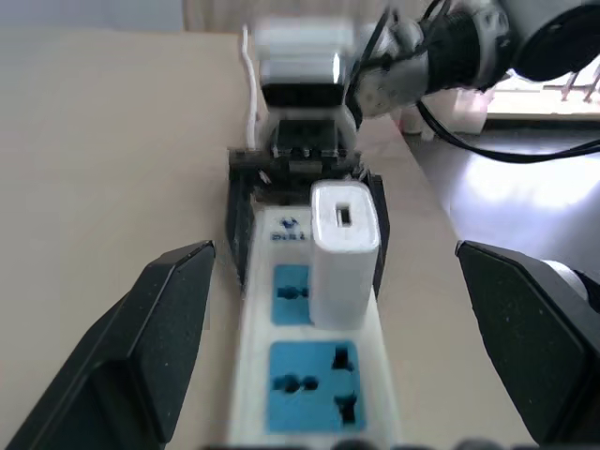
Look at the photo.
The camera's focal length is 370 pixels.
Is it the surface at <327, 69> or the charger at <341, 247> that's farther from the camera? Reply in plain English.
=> Checking the surface at <327, 69> against the charger at <341, 247>, the farther from the camera turns out to be the surface at <327, 69>.
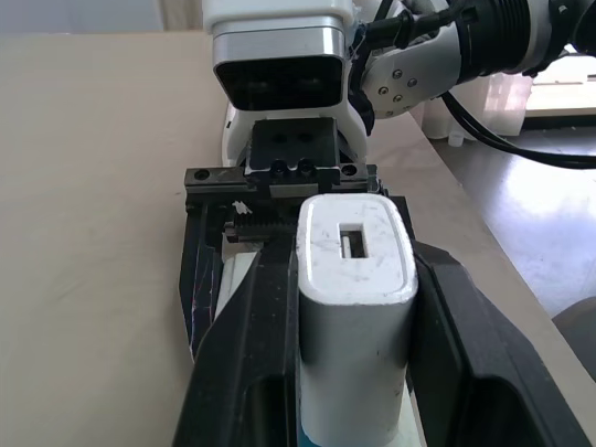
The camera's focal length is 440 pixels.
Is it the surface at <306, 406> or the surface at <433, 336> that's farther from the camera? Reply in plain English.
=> Checking the surface at <306, 406> against the surface at <433, 336>, the farther from the camera turns out to be the surface at <306, 406>.
